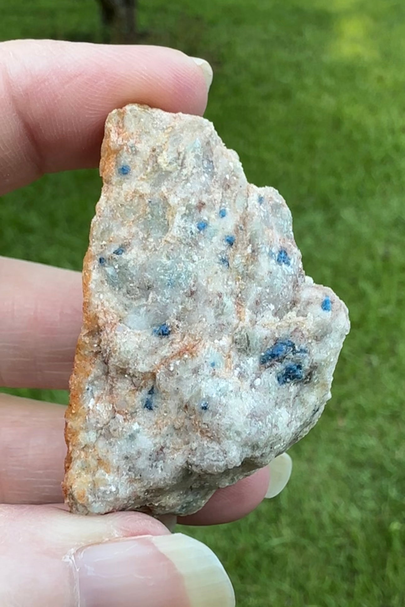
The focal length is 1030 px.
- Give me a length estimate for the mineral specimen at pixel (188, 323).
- Around 6.1 cm.
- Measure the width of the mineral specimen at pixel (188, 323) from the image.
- Around 4.0 cm.
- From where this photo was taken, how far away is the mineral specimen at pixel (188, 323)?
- Around 15.8 cm.
